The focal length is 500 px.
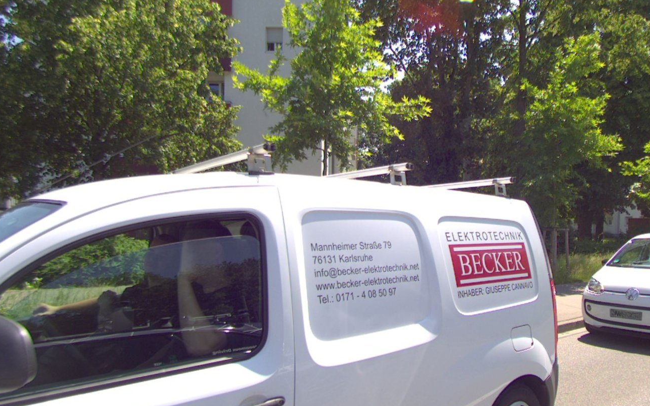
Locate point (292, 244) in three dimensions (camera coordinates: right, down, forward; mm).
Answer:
(-130, 166, 2024)

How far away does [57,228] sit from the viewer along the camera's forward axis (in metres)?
1.66

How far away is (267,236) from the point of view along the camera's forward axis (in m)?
2.06

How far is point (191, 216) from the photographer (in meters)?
1.83

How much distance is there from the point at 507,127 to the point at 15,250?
21.1m

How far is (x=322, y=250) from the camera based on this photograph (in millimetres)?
2169

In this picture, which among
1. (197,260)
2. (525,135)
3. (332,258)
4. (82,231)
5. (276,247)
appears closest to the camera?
(82,231)

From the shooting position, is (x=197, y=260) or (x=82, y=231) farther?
(x=197, y=260)

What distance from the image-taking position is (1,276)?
1.51 metres

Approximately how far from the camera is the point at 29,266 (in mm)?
1543

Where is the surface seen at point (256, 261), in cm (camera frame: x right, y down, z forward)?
(-29, 24, 212)

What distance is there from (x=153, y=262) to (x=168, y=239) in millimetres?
210

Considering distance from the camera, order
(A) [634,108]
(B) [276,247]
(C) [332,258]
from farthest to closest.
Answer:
(A) [634,108]
(C) [332,258]
(B) [276,247]

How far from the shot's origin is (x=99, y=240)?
1.67 metres

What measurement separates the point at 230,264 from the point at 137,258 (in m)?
0.55

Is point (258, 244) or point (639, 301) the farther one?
point (639, 301)

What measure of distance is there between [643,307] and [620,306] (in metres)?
0.29

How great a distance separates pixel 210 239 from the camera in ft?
6.22

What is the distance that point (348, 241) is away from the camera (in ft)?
7.56

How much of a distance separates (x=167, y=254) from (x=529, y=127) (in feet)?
43.9

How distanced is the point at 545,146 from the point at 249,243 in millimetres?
12818

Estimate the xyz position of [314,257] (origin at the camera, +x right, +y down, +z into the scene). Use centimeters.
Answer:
(-4, 22, 213)

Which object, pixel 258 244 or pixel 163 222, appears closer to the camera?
pixel 163 222
